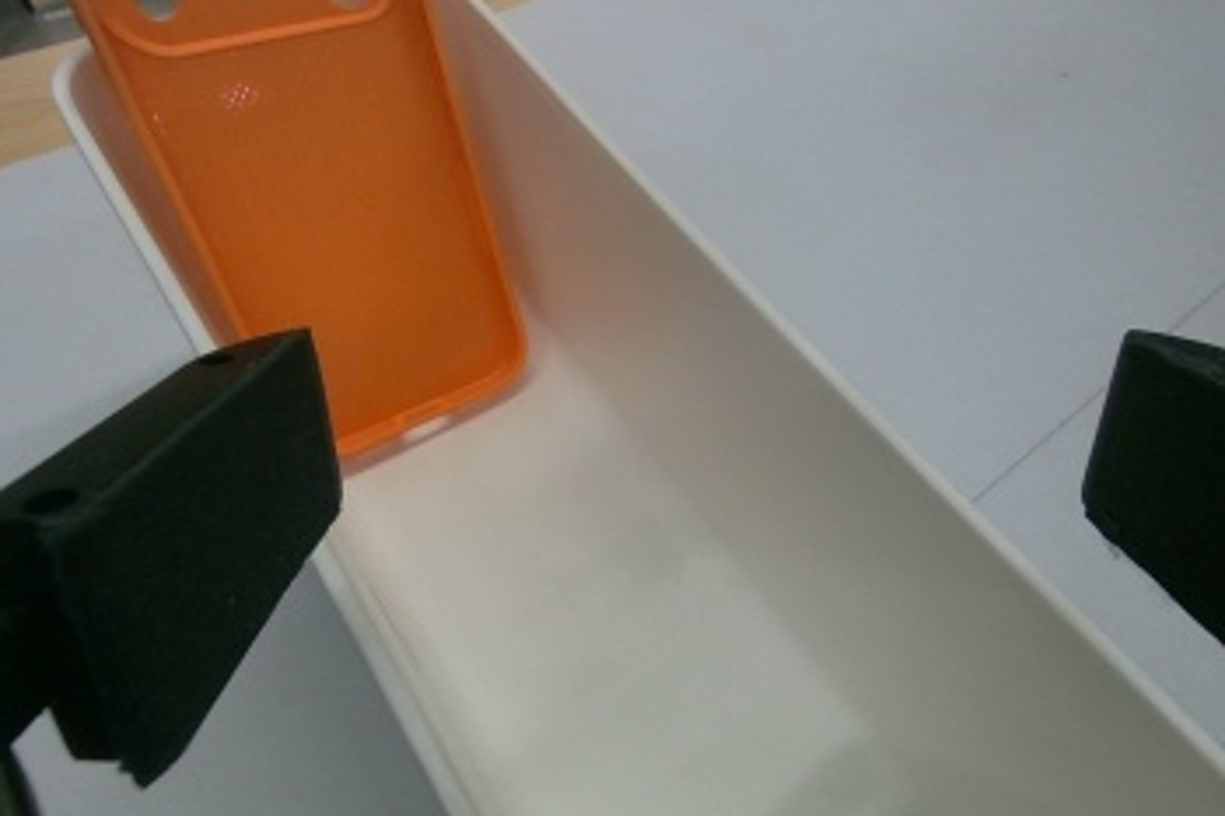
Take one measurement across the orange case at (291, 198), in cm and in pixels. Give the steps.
True size ~ 7.4 cm
Opposite edges: (190, 240), (463, 129)
Size in pixels = sqrt((463 - 190)**2 + (240 - 129)**2) = 295 px
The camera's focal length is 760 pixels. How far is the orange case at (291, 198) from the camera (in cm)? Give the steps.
Distance from the camera = focal length * true size / size in pixels = 760 * 7.4 / 295 = 19.1 cm
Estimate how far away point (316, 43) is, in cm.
18.5
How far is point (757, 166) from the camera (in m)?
0.313
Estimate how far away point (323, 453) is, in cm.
8.6
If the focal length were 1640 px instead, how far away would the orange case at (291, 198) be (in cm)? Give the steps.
Distance from the camera = focal length * true size / size in pixels = 1640 * 7.4 / 295 = 41.1 cm
